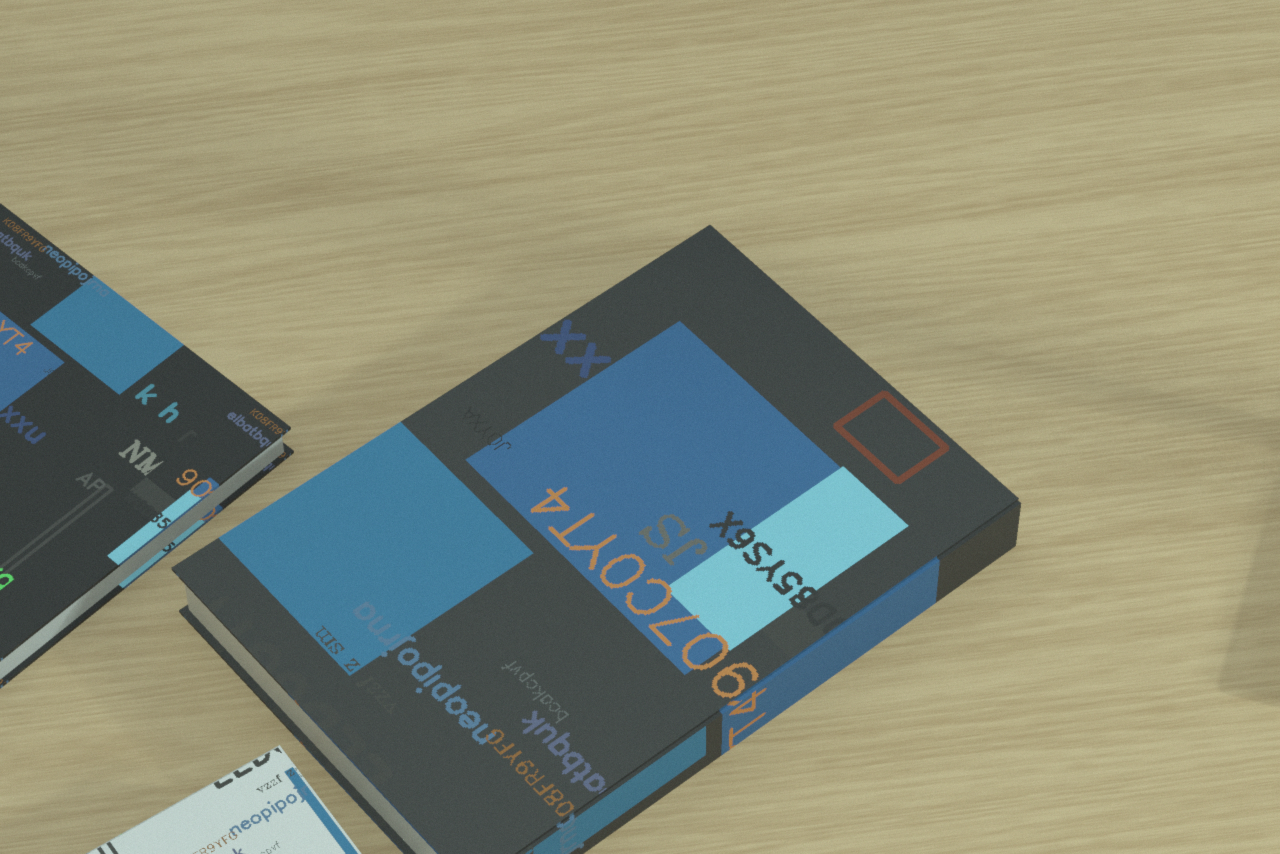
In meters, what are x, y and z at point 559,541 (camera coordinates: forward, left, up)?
(0.907, 0.020, -0.028)

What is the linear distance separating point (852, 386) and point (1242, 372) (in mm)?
106

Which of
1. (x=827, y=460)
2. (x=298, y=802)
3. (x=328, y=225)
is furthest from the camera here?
(x=328, y=225)

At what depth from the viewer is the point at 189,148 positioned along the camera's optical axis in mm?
1013

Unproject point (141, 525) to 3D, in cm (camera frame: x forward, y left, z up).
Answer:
(92.1, 12.3, -2.4)

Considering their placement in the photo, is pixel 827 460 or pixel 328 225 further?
pixel 328 225

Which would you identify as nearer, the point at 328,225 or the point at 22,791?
the point at 22,791

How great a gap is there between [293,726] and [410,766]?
4.2 cm

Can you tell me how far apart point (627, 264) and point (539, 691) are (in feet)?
0.50

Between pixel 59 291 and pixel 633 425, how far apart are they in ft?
0.52

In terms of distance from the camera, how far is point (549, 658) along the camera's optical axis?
34.89 inches

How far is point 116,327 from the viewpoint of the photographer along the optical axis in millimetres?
960

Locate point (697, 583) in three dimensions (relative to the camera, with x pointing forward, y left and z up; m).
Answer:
(0.899, -0.014, -0.038)

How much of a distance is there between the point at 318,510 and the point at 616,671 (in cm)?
8.7

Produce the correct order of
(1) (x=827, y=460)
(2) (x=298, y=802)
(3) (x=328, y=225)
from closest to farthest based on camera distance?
(2) (x=298, y=802), (1) (x=827, y=460), (3) (x=328, y=225)

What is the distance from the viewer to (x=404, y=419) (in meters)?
0.93

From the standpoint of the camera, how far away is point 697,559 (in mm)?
904

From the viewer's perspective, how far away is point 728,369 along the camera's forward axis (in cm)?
94.0

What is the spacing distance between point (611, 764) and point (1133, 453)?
17.0cm

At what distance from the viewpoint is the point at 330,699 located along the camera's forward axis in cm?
87.9

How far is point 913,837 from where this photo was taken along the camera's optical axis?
877 millimetres

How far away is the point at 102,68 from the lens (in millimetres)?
1032
